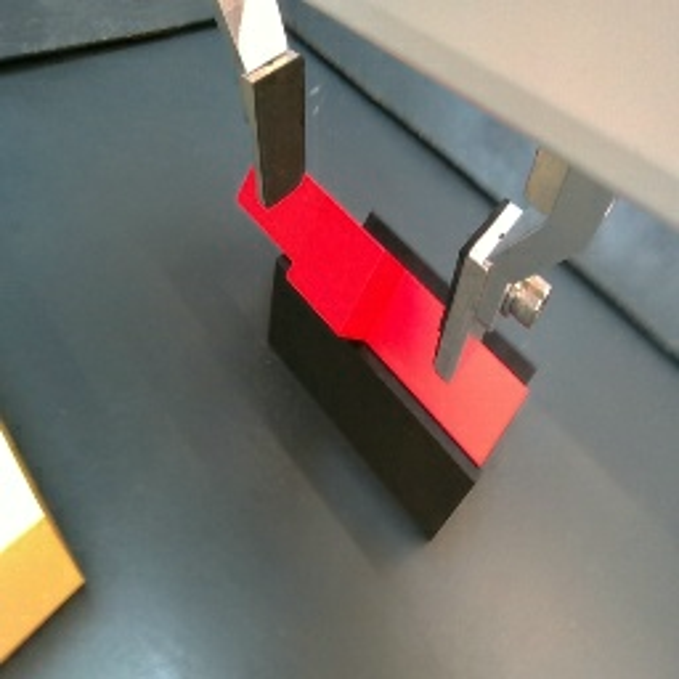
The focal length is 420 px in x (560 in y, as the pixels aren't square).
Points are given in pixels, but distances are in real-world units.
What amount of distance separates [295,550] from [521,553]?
4.52 inches

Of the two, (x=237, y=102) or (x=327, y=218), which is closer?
(x=327, y=218)

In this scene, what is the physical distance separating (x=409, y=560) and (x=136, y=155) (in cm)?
27.5

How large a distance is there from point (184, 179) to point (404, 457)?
217mm

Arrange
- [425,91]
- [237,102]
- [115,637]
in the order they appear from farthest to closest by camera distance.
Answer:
[425,91] → [237,102] → [115,637]

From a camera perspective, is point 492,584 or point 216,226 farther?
point 216,226

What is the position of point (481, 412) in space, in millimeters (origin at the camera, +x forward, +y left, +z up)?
(169, -61, -21)

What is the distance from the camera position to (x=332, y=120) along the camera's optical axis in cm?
38.3

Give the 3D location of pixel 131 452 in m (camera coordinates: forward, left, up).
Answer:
(0.193, 0.094, -0.039)

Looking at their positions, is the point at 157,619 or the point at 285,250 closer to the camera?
the point at 157,619

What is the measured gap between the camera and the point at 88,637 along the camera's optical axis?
0.509 ft

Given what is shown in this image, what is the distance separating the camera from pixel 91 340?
0.218 metres

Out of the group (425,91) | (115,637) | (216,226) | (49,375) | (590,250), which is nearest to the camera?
(115,637)

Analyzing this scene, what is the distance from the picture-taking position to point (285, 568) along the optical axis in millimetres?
182

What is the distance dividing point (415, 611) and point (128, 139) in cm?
30.4

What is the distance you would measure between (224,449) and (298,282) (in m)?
0.079

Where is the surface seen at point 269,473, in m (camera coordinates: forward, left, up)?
(0.203, 0.030, -0.048)

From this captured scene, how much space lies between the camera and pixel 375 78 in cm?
40.9

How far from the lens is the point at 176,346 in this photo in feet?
0.746

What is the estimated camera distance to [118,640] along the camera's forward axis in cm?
15.7

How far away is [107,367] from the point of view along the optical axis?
212 millimetres

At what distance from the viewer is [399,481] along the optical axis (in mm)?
201

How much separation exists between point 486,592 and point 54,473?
0.661 ft
